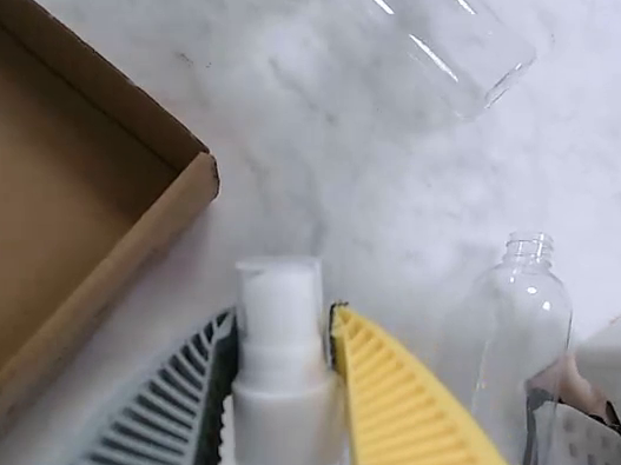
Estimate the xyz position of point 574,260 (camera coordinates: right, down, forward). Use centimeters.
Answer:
(12.1, 1.3, 25.1)

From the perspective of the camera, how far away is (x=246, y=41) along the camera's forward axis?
0.234 meters

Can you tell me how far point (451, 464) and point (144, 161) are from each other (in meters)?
0.170

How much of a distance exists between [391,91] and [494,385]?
13.7 cm

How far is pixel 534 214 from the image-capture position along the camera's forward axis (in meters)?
0.250

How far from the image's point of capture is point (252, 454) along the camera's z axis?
0.365 ft

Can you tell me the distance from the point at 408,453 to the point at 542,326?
176 millimetres

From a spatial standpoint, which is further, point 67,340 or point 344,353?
point 67,340

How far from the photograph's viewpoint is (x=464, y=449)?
0.086 metres

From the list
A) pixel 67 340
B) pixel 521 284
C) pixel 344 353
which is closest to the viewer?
pixel 344 353

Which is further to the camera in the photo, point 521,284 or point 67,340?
point 521,284

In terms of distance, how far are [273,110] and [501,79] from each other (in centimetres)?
11.1

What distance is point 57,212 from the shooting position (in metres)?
0.205

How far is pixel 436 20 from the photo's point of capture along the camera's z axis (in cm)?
25.5

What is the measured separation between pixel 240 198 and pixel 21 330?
3.82 inches

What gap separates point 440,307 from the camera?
0.233 metres

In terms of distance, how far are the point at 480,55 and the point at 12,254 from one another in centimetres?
22.2

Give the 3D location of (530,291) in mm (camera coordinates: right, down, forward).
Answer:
(97, 26, 241)

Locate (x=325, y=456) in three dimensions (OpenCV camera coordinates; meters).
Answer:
(0.003, 0.047, 0.112)

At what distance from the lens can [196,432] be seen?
0.293 feet

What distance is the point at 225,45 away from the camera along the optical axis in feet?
0.760

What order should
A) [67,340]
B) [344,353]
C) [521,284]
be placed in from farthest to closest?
1. [521,284]
2. [67,340]
3. [344,353]
